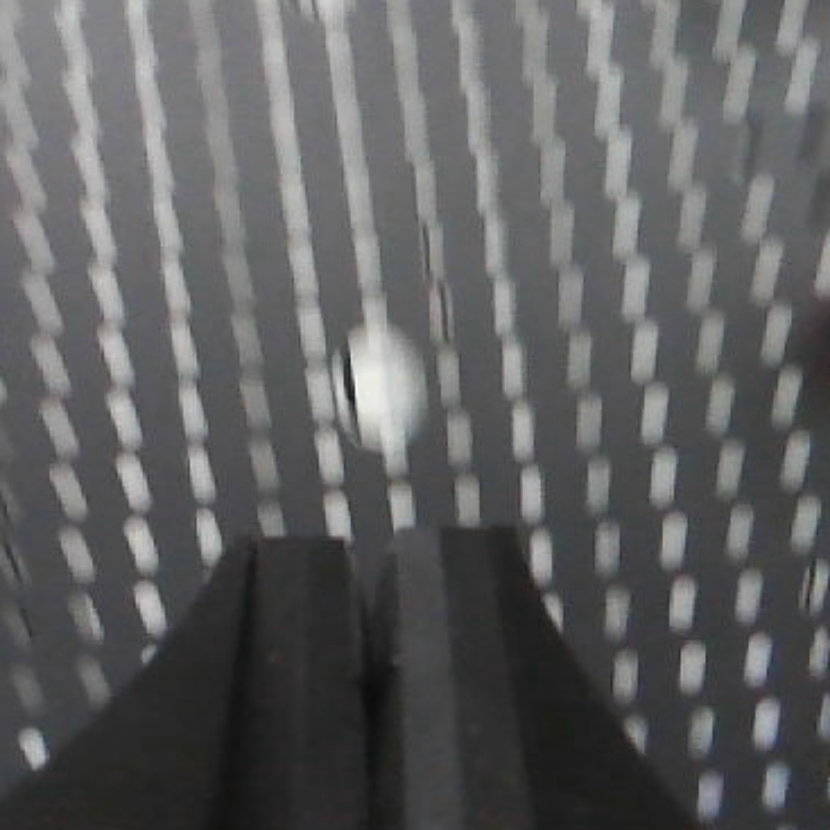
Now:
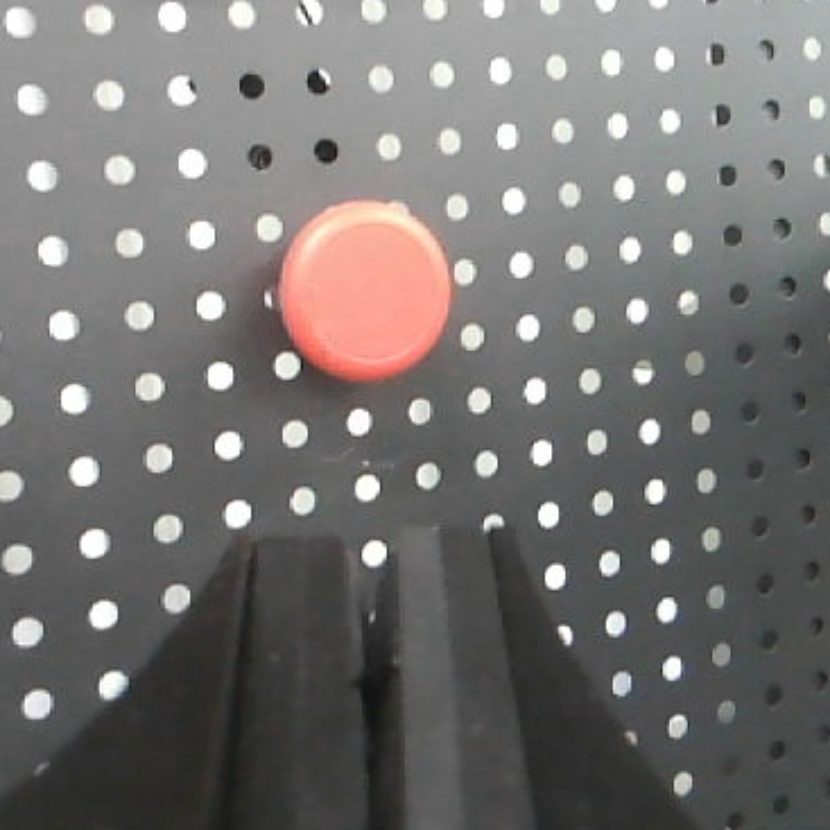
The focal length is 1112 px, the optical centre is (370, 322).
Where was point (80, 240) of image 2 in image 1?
[660, 261]
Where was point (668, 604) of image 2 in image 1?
out of view
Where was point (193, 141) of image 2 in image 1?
[761, 171]
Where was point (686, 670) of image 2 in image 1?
out of view
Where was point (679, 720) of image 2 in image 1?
out of view
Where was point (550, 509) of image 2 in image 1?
out of view
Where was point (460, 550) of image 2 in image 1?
on the gripper
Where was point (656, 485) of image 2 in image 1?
out of view
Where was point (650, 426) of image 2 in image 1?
out of view
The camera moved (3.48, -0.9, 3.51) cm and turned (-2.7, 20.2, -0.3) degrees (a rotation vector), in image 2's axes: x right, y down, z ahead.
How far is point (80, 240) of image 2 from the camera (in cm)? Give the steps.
In image 1: (660, 261)
Lens distortion: small
Corrected for the turn = (660, 261) rotated by (2.7, -20.2, 0.3) degrees = (262, 211)
Disparity in x = 262 - 80 = 182 px
Pixels from centre = 262 - 370 = -108 px
Depth = (focal length · move right - pixels from centre · move ahead) / disparity = (1112 · 3.48 - (-108) · 3.51) / 182 = (3869.76 - (-379.08)) / 182 = 4248.84 / 182 = 23.3 cm
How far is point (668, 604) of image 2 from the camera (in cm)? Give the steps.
In image 1: out of view, so can't triangulate
Estimated depth ≈ 30.0 cm
